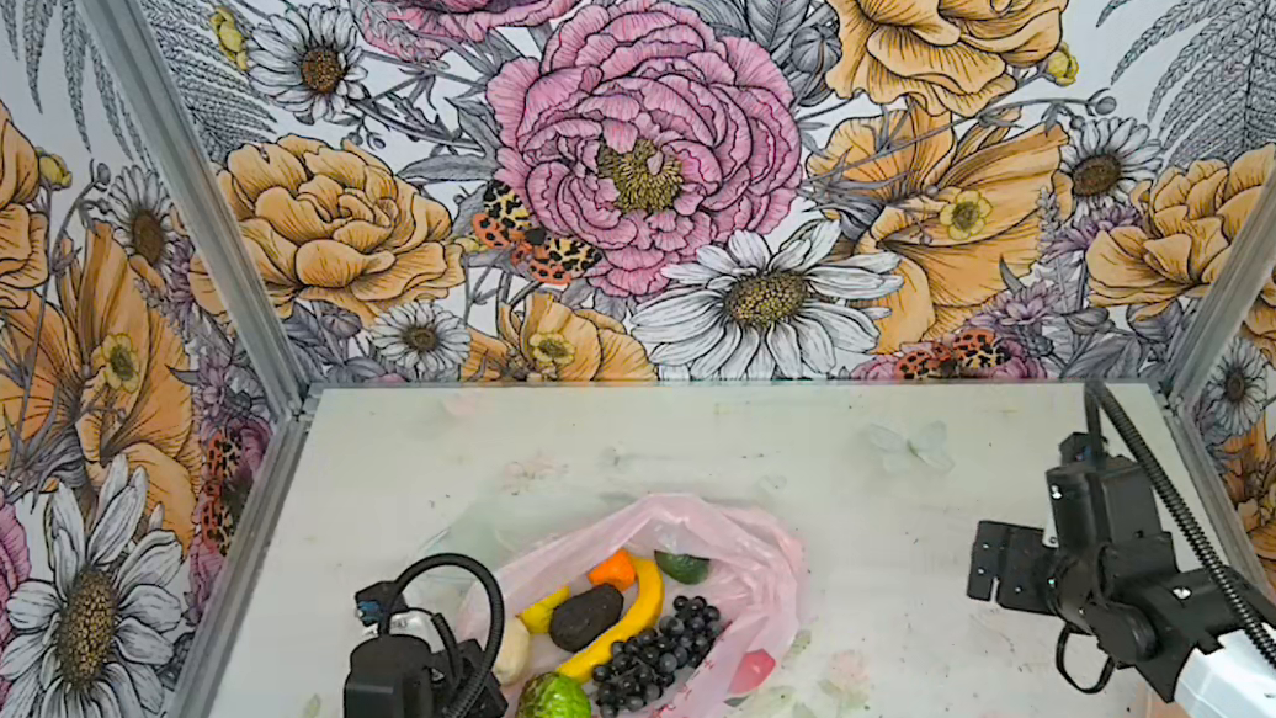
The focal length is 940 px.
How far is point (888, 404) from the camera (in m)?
1.285
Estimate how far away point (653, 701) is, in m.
0.927
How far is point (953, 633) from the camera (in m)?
1.010
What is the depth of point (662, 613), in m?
1.018
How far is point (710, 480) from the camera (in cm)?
114.4
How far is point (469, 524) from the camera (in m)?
1.107
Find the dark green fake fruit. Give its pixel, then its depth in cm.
(690, 568), 101.1 cm
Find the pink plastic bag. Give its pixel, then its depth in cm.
(765, 591), 95.7 cm
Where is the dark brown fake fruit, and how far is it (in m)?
(581, 616), 0.965 m
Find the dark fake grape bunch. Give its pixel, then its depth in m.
(636, 671), 0.930 m
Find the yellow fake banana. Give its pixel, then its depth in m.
(652, 584), 1.018 m
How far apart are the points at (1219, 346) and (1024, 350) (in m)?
0.238
